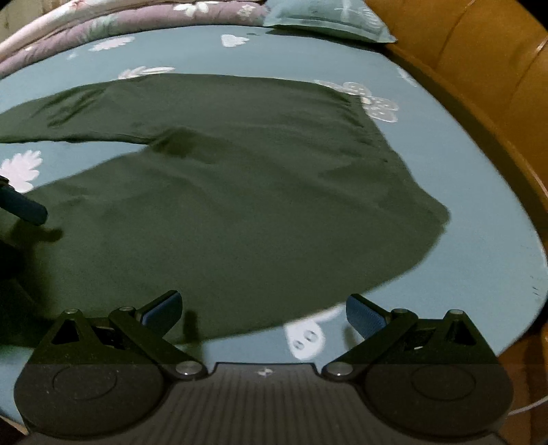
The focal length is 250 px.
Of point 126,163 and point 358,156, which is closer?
point 126,163

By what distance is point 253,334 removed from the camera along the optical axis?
0.544 ft

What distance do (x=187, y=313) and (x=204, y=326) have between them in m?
0.015

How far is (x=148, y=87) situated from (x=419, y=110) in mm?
507

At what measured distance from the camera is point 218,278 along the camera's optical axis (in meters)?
0.177

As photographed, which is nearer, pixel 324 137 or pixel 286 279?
pixel 286 279

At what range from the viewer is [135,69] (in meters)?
0.367

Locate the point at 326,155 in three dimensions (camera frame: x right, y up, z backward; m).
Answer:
(0.064, 0.085, -0.258)

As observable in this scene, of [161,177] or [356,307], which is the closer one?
[356,307]

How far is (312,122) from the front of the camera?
28.6 cm

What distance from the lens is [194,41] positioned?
47.9 centimetres

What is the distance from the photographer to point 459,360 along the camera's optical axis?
4.8cm

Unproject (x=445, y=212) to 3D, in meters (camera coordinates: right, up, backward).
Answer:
(0.187, 0.025, -0.218)

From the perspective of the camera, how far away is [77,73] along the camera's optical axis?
371 mm

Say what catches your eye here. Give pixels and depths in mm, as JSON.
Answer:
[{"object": "bed", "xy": [462, 205], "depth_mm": 264}, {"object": "green garment", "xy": [223, 192], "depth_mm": 218}]

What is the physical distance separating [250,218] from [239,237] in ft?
0.064

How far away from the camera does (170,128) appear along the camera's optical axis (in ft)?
0.766

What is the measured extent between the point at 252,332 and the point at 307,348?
0.040 m
